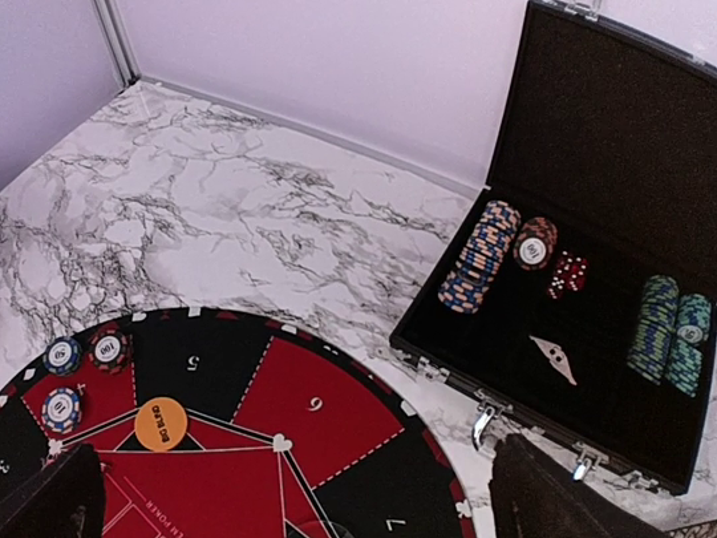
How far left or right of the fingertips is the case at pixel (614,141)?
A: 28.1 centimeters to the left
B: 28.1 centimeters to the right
B
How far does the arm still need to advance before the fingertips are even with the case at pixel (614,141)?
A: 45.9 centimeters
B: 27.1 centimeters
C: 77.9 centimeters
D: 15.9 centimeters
B
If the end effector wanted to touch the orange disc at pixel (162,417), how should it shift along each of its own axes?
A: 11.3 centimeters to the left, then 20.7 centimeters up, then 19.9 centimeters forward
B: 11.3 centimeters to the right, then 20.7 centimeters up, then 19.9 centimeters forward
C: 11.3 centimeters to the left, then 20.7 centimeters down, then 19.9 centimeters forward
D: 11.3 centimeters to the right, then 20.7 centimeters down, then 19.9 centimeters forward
C
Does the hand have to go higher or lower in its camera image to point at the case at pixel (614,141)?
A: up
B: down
A
